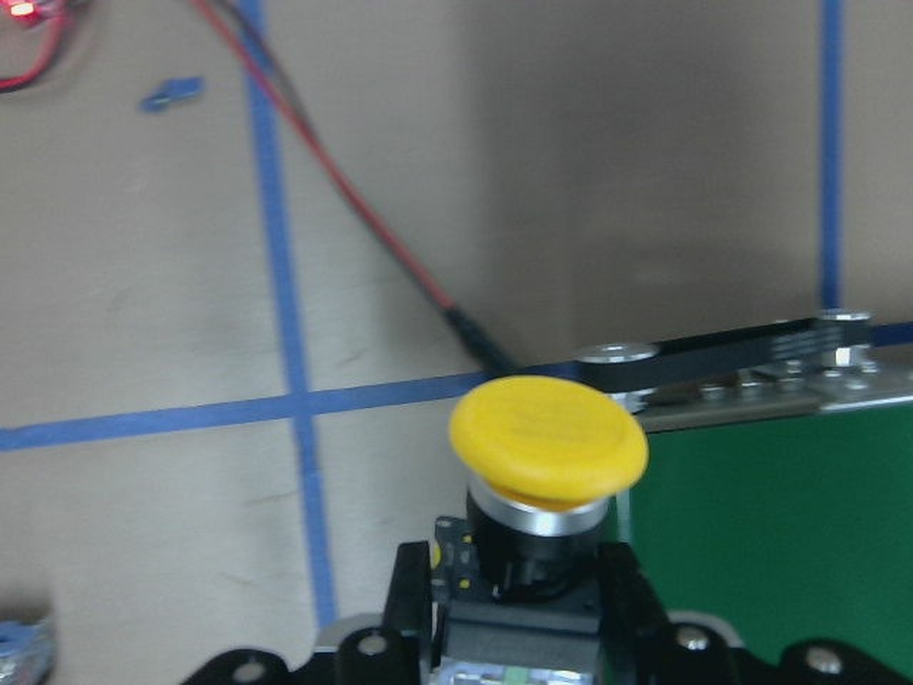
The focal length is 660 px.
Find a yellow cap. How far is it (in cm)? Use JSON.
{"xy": [557, 445], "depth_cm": 12.8}
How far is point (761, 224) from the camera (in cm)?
28.9
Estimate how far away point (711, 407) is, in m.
0.228
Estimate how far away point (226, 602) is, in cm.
29.7
